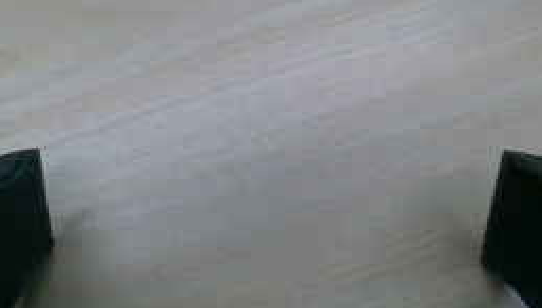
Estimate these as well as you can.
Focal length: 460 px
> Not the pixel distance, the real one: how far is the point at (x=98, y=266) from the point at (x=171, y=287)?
about 1.6 centimeters
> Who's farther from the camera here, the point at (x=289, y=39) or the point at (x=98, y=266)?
the point at (x=289, y=39)
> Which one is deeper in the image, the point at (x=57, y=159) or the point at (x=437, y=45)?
the point at (x=437, y=45)
